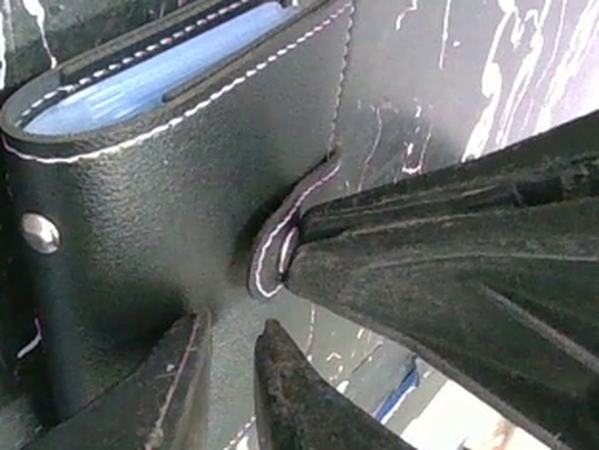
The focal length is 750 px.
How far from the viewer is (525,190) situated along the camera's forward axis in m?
0.146

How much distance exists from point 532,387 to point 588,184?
42 millimetres

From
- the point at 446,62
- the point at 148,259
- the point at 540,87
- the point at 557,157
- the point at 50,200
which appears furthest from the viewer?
the point at 540,87

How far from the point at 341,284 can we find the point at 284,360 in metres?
0.034

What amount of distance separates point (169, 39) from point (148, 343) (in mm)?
54

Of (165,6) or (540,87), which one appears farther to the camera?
(540,87)

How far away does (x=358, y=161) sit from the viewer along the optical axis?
22.1cm

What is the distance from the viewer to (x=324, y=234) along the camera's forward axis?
156 mm

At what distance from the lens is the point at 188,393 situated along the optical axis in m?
0.113

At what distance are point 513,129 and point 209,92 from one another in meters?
0.271

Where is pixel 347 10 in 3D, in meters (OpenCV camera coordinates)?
(0.009, -0.039, 0.139)

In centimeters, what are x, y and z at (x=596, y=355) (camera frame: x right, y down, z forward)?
(5.3, 2.3, 13.7)

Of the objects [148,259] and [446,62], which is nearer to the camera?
[148,259]

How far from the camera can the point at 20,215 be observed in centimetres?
10.4

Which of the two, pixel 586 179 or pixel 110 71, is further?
pixel 586 179

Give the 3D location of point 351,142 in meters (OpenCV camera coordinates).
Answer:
(0.014, -0.023, 0.211)

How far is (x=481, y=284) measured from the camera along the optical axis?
137 mm

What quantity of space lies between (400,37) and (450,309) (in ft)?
0.309

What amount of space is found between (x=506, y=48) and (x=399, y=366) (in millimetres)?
165

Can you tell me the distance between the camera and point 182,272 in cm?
13.2

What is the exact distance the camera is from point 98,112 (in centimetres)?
10.6

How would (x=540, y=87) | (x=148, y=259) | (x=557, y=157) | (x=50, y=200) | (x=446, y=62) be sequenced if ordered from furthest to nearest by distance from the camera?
(x=540, y=87) > (x=446, y=62) > (x=557, y=157) > (x=148, y=259) > (x=50, y=200)

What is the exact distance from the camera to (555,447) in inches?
6.05
